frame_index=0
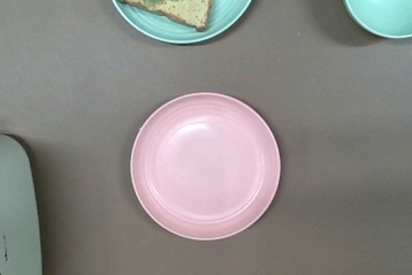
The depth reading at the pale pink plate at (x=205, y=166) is 616 mm.
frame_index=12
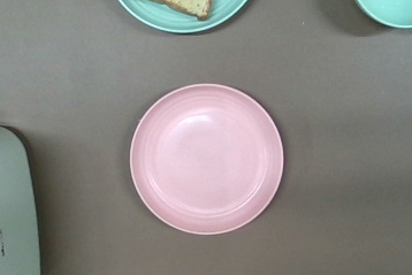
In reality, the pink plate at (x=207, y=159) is 202 mm wide.
